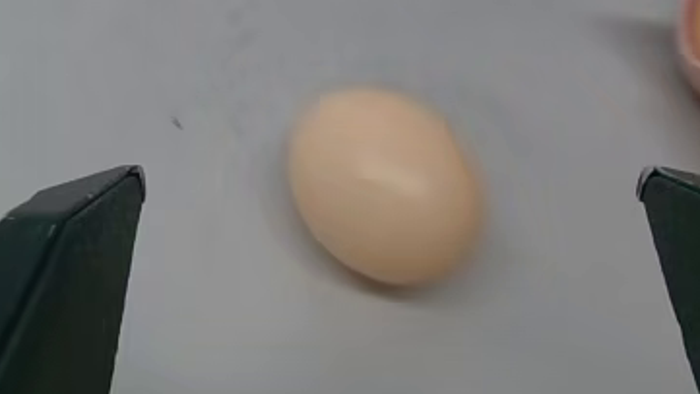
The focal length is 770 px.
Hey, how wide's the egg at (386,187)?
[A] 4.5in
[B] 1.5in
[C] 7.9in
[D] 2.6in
[B] 1.5in

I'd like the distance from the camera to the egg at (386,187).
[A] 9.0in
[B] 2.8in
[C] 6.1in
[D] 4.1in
[C] 6.1in

